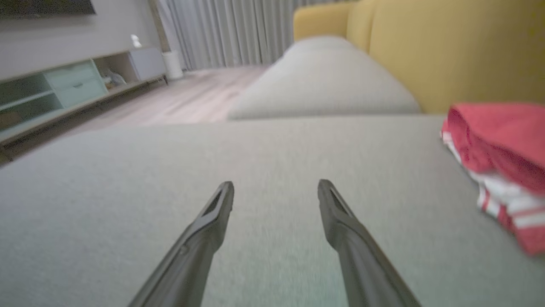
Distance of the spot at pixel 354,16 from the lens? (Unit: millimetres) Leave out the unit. 1795
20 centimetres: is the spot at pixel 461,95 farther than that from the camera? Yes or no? yes
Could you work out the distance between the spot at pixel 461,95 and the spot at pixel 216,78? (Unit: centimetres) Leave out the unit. 286.3
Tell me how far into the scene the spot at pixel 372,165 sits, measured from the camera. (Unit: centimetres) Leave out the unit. 24.2
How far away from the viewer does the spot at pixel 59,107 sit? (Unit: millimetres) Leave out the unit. 1628
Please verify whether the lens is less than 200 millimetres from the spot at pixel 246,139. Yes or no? no
